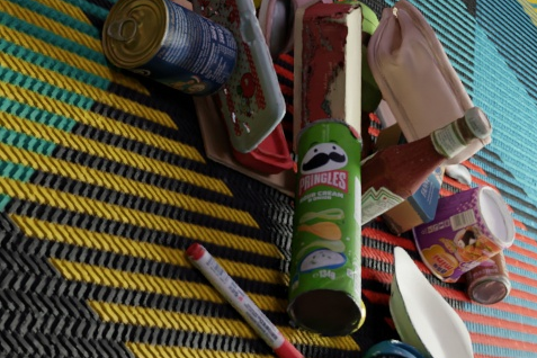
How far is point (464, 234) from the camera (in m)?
1.275
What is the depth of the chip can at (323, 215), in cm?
102.6
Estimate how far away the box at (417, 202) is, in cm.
131.2
